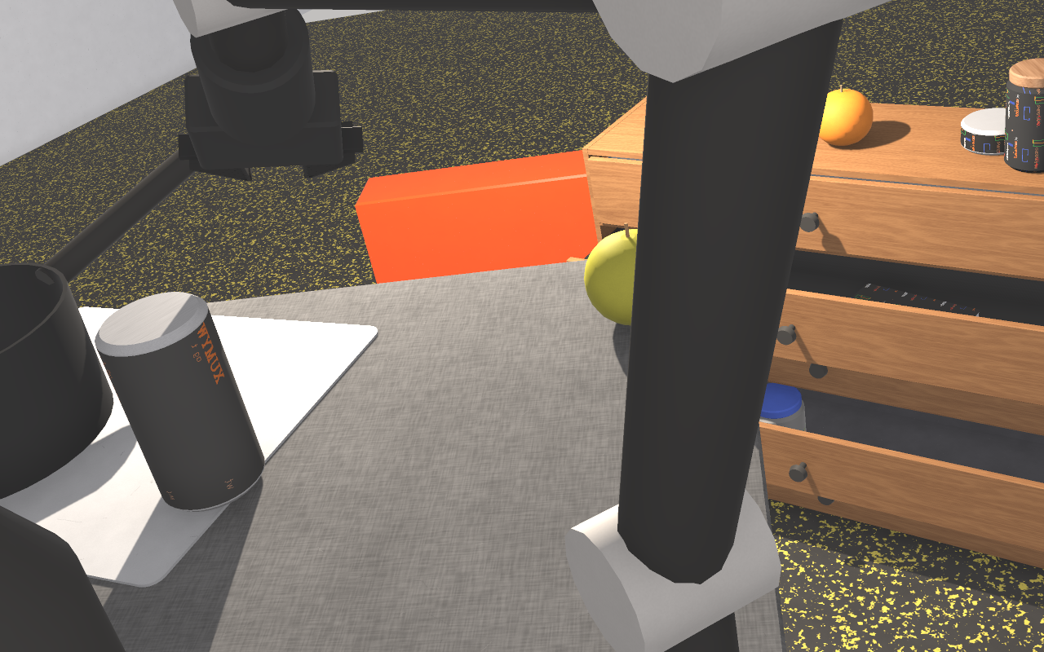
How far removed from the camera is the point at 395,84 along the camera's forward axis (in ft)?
14.080

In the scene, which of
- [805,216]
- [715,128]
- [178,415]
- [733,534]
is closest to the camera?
[715,128]

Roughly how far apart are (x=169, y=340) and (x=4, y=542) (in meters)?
0.370

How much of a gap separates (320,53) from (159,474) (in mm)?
4357

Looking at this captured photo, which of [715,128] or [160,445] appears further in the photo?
[160,445]

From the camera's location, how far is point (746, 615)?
557mm

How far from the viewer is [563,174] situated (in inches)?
86.40

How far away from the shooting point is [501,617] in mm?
586

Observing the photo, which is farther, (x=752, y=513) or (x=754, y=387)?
(x=752, y=513)

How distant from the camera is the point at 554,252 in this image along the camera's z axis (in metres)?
2.270

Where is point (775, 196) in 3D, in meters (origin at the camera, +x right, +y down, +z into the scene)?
(0.058, -0.030, 0.264)

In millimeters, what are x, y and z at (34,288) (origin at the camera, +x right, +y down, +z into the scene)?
(-358, -27, 849)

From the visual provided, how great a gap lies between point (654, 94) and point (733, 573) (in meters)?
0.198

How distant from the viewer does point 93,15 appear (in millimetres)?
4543

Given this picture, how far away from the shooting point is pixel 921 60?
3.549 meters

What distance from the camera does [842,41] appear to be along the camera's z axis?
3.812 meters

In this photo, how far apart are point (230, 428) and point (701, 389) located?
44.0cm

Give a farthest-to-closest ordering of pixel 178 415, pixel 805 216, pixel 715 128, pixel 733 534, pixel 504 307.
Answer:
pixel 805 216 → pixel 504 307 → pixel 178 415 → pixel 733 534 → pixel 715 128

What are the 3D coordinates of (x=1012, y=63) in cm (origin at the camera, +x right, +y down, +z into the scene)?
(144.4, -77.4, 340.4)

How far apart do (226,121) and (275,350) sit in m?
0.254

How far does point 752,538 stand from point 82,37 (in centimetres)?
465.5

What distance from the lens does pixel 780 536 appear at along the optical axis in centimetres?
190.3
